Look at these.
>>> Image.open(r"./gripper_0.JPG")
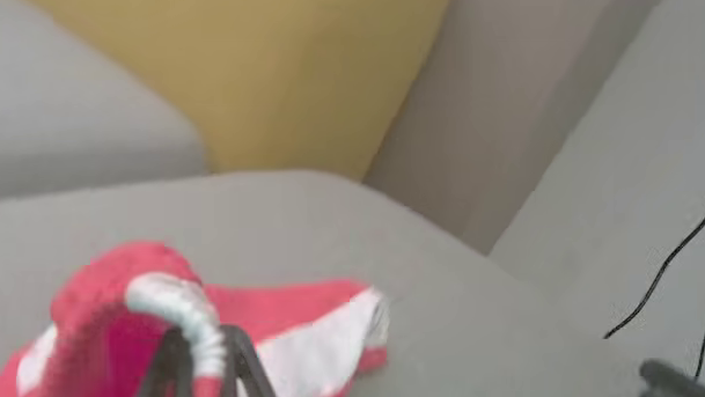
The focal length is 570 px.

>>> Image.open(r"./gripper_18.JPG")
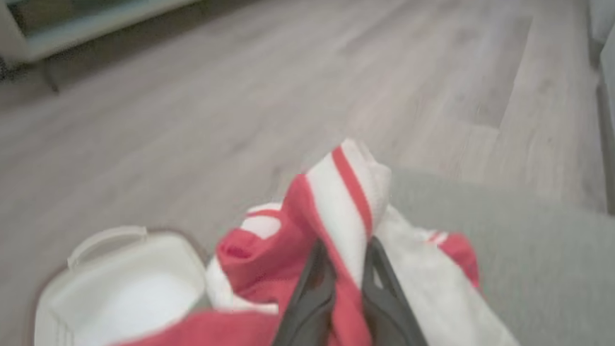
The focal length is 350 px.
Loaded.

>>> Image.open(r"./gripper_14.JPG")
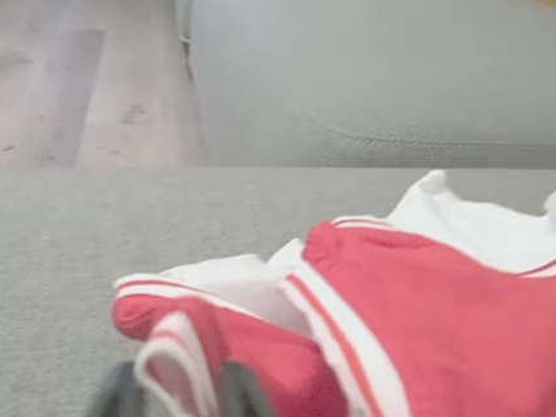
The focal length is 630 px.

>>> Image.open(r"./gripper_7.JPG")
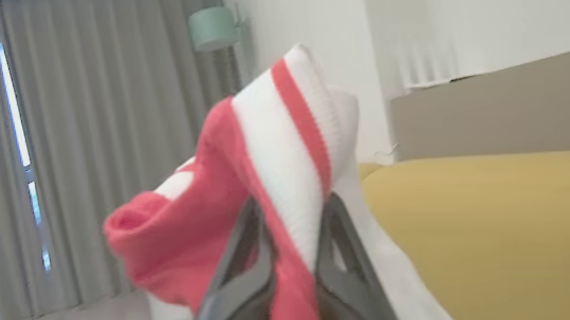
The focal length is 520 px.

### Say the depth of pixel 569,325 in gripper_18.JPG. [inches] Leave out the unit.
6.8

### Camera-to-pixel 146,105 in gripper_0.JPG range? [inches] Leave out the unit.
28.1

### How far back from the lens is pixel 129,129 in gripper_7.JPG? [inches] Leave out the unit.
134.5

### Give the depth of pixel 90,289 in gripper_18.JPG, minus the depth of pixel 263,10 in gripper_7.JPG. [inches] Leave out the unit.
-92.4

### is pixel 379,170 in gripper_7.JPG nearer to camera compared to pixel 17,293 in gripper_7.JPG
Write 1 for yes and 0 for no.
1

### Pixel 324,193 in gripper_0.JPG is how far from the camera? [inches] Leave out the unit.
23.6

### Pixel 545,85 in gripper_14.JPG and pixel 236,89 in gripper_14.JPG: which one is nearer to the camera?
pixel 545,85 in gripper_14.JPG

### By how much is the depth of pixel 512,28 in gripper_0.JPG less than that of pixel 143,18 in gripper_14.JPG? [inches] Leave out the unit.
59.9

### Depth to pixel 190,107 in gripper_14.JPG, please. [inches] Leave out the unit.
64.1

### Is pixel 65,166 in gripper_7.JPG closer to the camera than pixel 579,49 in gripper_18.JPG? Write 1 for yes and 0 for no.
0

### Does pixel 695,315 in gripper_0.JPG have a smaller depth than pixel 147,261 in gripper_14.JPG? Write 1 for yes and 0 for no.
0

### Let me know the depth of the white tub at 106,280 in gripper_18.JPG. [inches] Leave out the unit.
22.7

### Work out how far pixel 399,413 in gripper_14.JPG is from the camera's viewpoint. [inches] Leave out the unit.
5.2

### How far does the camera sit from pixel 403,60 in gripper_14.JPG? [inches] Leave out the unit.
28.6

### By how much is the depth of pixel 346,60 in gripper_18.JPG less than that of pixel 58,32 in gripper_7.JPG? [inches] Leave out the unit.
72.7

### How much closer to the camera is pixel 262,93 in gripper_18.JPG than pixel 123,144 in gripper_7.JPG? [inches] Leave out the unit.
83.2

